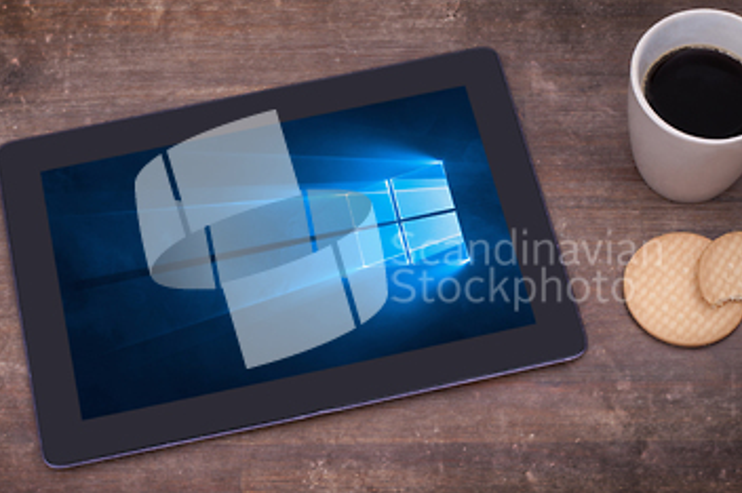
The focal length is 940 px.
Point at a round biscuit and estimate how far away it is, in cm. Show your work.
Position in the image: (675, 293)
Endpoints: (641, 247), (711, 342)
Apparent size = √((711 − 641)² + (342 − 247)²) = 118 px
Actual size ≈ 5.7 cm
Depth = focal length × actual size ÷ apparent size = 940 × 5.7 ÷ 118 = 45.4 cm
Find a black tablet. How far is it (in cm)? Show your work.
Position in the image: (281, 255)
Endpoints: (20, 306), (542, 205)
Apparent size = √((542 − 20)² + (306 − 205)²) = 532 px
Actual size ≈ 26.5 cm
Depth = focal length × actual size ÷ apparent size = 940 × 26.5 ÷ 532 = 46.8 cm
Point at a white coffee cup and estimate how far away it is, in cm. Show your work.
Position in the image: (715, 156)
Endpoints: (671, 15), (740, 173)
Apparent size = √((740 − 671)² + (173 − 15)²) = 172 px
Actual size ≈ 7.8 cm
Depth = focal length × actual size ÷ apparent size = 940 × 7.8 ÷ 172 = 42.6 cm
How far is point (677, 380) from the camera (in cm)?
45.6
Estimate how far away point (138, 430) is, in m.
0.452
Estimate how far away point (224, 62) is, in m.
0.503
